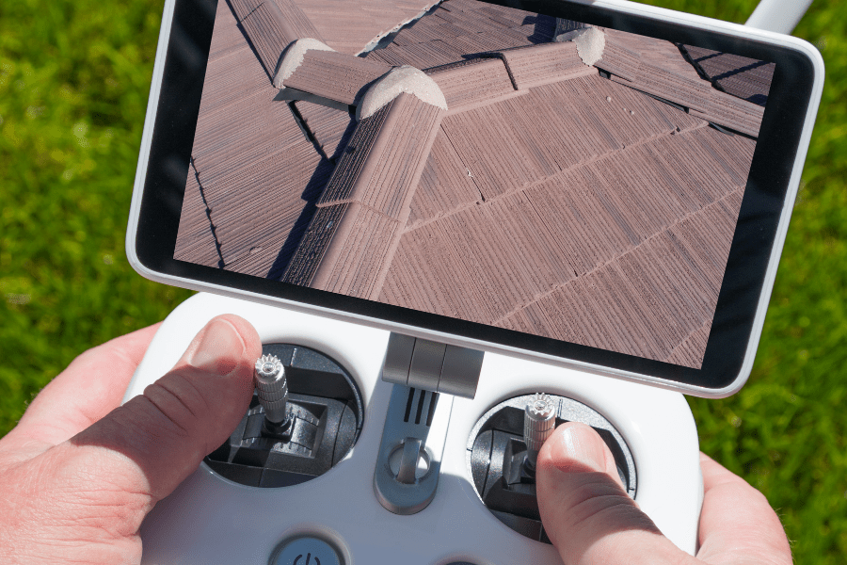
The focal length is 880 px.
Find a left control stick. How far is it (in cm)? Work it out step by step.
Location: (273, 395)
Endpoints: (266, 355), (281, 438)
Size in pixels = √((281 − 266)² + (438 − 355)²) = 84 px
Real size ≈ 2.1 cm
Depth = focal length × real size / size in pixels = 880 × 2.1 / 84 = 22.0 cm
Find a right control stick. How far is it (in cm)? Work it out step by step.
Location: (537, 427)
Endpoints: (529, 474), (543, 394)
Size in pixels = √((543 − 529)² + (474 − 394)²) = 81 px
Real size ≈ 2.0 cm
Depth = focal length × real size / size in pixels = 880 × 2.0 / 81 = 21.7 cm
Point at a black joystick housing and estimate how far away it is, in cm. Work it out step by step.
Location: (514, 468)
Endpoints: (474, 479), (614, 428)
Size in pixels = √((614 − 474)² + (479 − 428)²) = 149 px
Real size ≈ 4.0 cm
Depth = focal length × real size / size in pixels = 880 × 4.0 / 149 = 23.6 cm
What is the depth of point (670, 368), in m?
0.202
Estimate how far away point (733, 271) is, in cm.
19.9
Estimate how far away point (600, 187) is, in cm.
20.9
